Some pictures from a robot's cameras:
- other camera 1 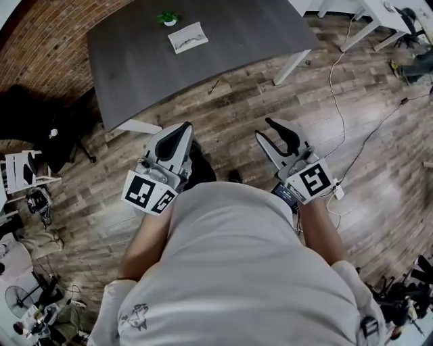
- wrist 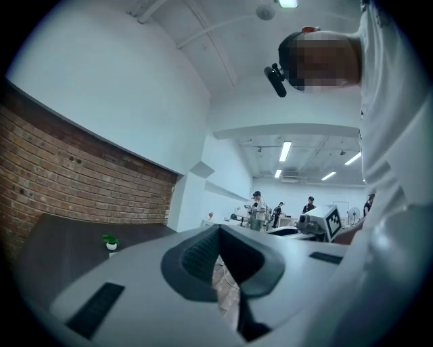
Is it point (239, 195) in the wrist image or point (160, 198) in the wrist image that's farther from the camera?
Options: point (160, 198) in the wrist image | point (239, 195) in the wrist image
point (239, 195) in the wrist image
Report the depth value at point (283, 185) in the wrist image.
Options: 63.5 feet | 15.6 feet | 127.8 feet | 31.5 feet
15.6 feet
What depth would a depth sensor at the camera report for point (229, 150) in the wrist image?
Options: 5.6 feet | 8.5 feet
8.5 feet
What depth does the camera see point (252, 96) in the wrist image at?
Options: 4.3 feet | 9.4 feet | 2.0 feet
4.3 feet
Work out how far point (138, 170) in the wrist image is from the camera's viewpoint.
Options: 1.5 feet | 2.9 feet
2.9 feet
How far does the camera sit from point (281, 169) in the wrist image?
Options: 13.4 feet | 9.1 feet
13.4 feet
